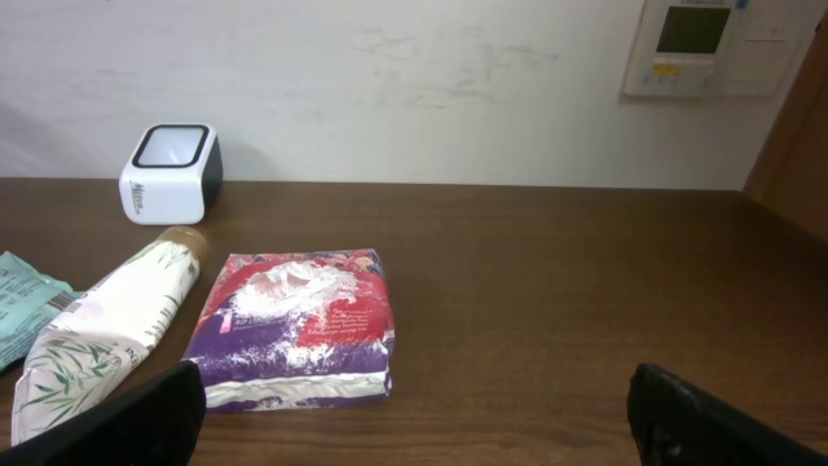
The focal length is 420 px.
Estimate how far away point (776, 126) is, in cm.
61.2
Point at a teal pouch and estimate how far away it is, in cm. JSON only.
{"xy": [35, 295], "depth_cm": 31.5}
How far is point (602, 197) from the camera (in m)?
0.622
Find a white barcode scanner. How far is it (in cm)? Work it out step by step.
Pixel: (171, 176)
Opposite edges: (122, 174), (221, 174)
Apparent size = 221 - 122 = 99 px
Real size ≈ 11.3 cm
Depth = focal length × real size / apparent size = 420 × 11.3 / 99 = 47.9 cm
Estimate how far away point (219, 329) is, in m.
0.270
